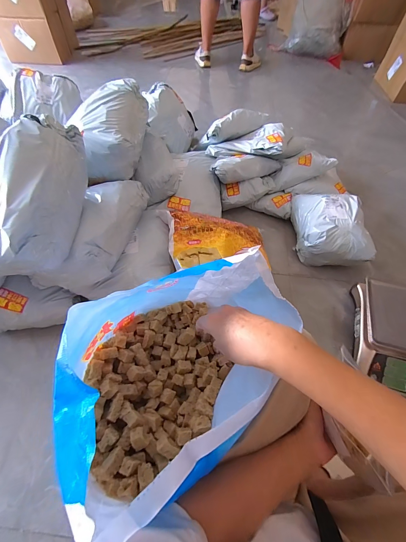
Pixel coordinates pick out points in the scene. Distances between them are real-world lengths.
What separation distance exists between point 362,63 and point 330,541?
2.900 meters

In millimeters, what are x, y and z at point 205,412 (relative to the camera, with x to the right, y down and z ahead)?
(4, 207, 378)

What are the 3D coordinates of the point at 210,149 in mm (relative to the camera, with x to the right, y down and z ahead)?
(33, -517, 1095)

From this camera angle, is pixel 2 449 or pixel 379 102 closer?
pixel 2 449

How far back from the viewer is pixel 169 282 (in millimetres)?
435

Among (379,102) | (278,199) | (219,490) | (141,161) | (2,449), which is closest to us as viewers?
(219,490)

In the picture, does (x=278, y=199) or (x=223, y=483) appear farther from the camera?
(x=278, y=199)

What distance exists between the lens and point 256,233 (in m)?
0.922

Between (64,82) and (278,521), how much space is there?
1605 millimetres

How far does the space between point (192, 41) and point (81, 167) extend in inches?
91.78

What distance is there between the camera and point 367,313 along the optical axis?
0.814 m

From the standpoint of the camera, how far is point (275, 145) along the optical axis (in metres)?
1.011

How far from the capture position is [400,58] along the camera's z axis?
1.701m

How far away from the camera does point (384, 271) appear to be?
1.025 m

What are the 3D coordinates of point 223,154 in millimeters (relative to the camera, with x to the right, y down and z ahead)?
(84, -485, 1078)

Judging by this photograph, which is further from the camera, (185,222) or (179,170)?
(179,170)

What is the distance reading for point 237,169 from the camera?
1.001 meters

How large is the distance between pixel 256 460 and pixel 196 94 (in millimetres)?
2261

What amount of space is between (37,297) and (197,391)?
597 mm

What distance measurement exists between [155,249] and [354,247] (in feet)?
2.259

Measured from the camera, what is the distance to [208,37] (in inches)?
70.50

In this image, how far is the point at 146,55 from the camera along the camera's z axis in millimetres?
1985

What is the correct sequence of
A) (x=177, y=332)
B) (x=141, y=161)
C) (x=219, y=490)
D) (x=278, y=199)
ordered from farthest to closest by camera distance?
(x=278, y=199) → (x=141, y=161) → (x=177, y=332) → (x=219, y=490)
